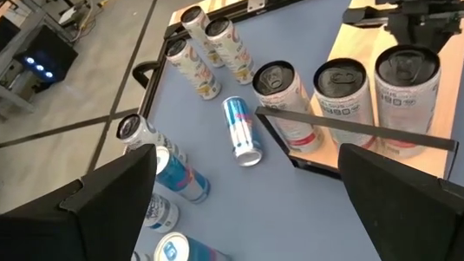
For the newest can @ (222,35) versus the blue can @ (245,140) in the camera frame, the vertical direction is up.
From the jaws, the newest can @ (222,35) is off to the left as seen in the photo.
